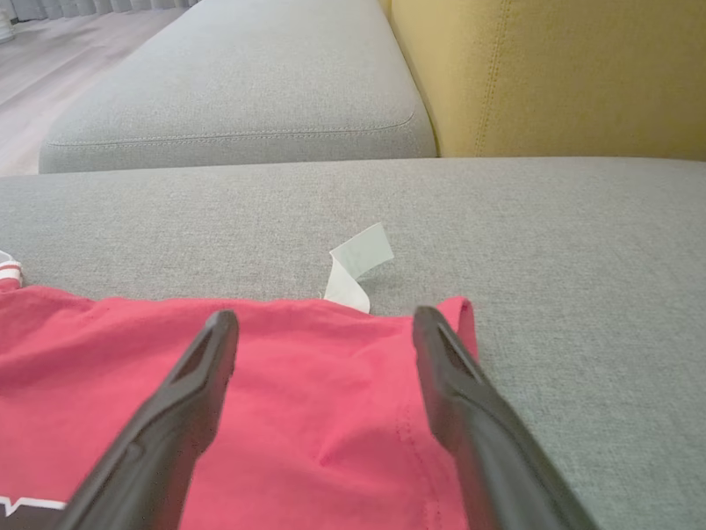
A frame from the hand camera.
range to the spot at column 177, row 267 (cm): 26.8
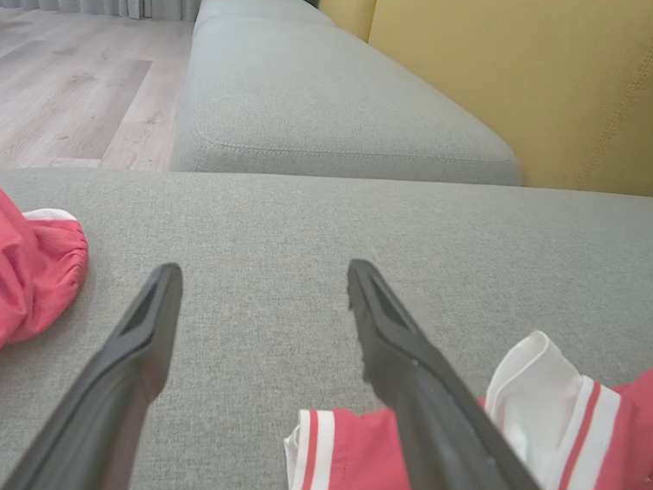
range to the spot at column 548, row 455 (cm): 18.9
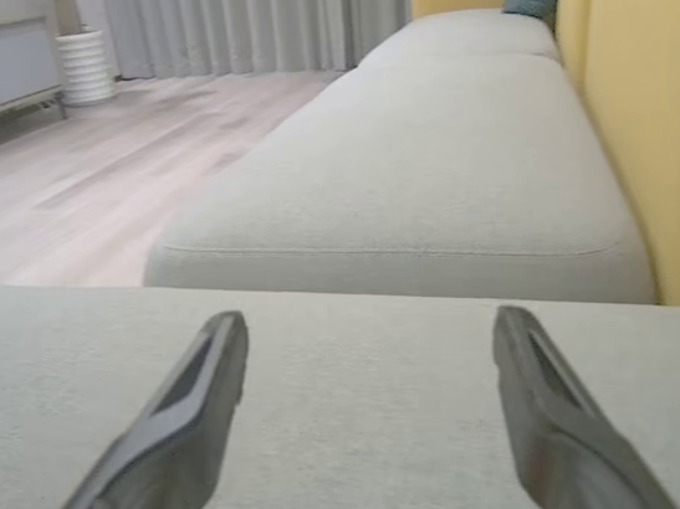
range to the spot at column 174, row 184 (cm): 202.8
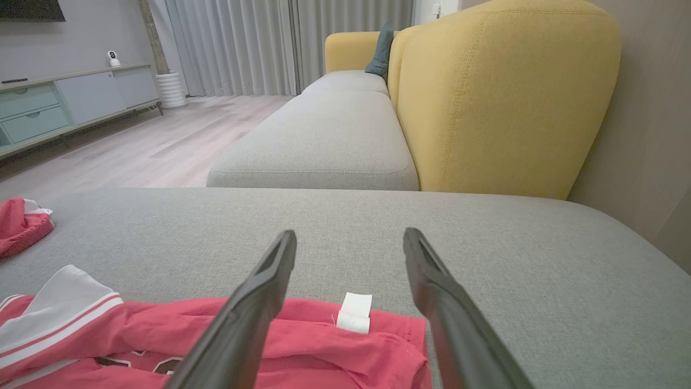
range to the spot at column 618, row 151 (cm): 46.8
